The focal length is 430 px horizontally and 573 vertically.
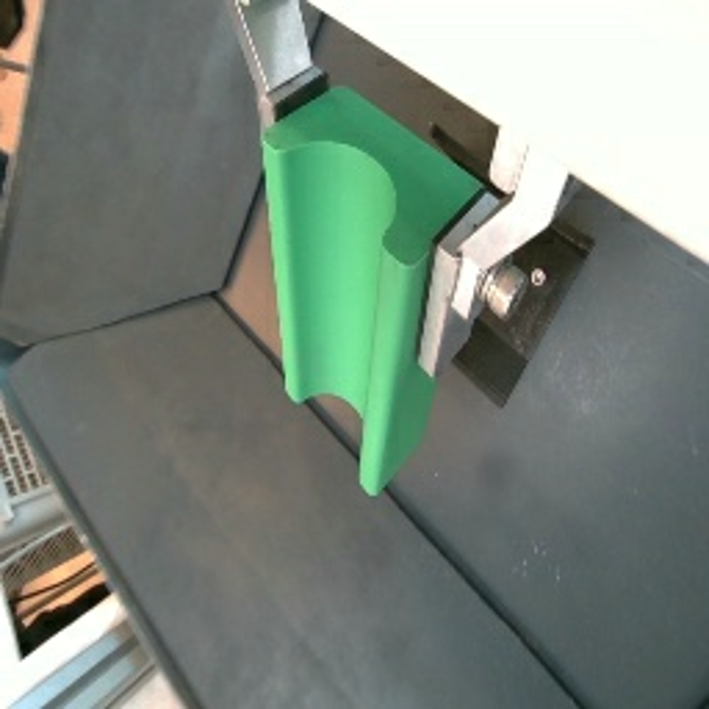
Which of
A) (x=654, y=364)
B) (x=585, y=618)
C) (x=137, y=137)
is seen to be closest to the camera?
(x=654, y=364)

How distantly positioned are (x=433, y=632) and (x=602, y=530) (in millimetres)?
149

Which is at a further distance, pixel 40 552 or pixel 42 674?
pixel 40 552

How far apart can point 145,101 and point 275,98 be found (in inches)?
13.62

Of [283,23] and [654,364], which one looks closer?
[283,23]

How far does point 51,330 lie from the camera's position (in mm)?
466

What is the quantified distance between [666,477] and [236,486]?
35.2 cm

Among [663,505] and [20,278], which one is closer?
[663,505]

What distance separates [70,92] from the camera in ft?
1.280

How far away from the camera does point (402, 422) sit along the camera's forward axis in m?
0.151

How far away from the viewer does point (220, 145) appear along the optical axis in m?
0.428

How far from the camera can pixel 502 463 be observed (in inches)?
14.41

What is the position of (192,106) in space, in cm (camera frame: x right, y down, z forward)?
(-14.8, -17.8, 41.1)

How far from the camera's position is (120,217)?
1.433 feet

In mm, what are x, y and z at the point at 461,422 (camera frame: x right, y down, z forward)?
(101, 45, 379)

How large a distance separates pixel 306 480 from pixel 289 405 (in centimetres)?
6.2

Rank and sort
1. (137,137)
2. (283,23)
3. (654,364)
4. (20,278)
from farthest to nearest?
(20,278) > (137,137) > (654,364) > (283,23)

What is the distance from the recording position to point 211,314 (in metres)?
0.482

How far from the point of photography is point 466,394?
37.5cm

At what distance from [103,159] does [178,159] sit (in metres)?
0.069

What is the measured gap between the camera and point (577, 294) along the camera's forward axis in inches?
13.04

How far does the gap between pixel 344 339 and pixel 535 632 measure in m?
0.313

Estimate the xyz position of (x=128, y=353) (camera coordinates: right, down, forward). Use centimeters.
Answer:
(-23.4, -0.1, 46.2)
